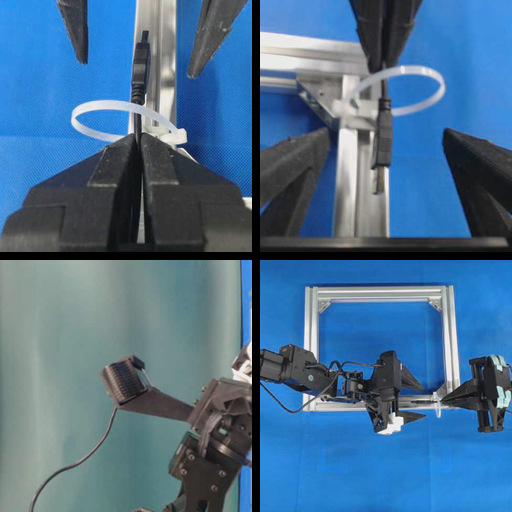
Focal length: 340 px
1. Would point (81, 143) be farther from the viewpoint than point (116, 43)? (yes/no)
No
2. Tell me which of point (68, 222) and point (199, 174) is more distant from the lens.
Point (199, 174) is farther.
3. Which is the more distant of point (184, 192) and point (234, 68)?
The farther one is point (234, 68).
4. distance from camera to point (226, 200)?
About 7.5 centimetres from the camera.
